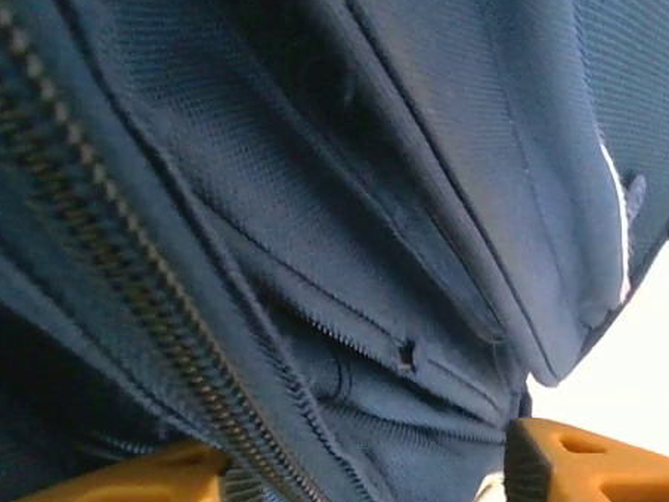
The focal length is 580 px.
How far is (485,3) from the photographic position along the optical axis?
0.295 feet

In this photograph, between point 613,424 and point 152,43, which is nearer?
point 152,43

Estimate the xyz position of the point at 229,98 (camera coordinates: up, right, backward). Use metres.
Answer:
(0.019, -0.013, -0.074)

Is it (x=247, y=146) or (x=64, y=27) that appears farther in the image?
(x=247, y=146)

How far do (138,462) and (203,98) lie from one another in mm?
49

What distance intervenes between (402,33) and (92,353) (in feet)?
0.191

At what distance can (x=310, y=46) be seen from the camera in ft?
0.243

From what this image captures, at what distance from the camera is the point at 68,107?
0.051m

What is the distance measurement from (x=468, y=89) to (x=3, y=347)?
0.253ft

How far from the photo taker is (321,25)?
0.072 meters

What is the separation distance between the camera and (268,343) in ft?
0.241

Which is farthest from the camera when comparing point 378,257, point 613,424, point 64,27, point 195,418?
point 613,424

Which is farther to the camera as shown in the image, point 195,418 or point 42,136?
point 195,418

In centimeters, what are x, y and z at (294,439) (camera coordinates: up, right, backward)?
(-2.6, -0.5, -7.9)

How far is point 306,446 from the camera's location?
0.268 ft

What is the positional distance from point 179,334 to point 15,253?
2.0 centimetres

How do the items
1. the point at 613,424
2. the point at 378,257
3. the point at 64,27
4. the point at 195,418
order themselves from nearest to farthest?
the point at 64,27 < the point at 195,418 < the point at 378,257 < the point at 613,424

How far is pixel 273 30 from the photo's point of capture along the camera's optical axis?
7.1 centimetres

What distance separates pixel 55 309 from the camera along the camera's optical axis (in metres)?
0.069

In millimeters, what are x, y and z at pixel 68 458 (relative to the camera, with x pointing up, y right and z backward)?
(-29, -38, -85)

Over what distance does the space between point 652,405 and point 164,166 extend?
78.7 cm

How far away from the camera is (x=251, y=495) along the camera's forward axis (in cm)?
8.6
